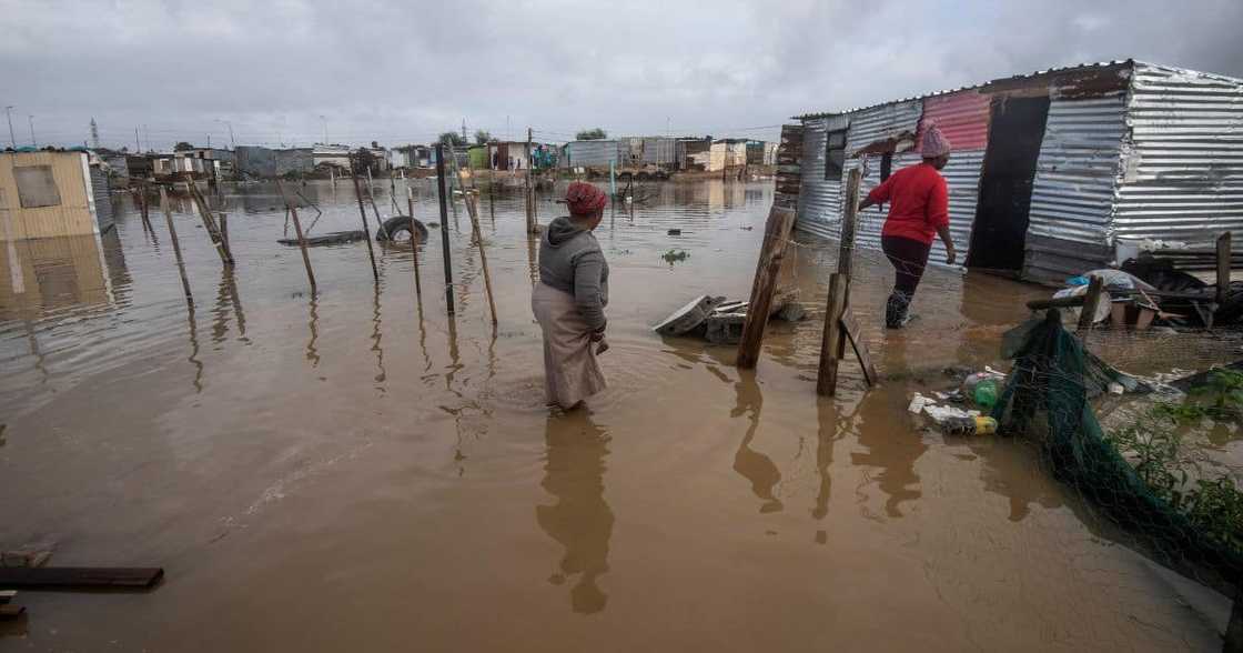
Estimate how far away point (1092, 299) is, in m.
4.254
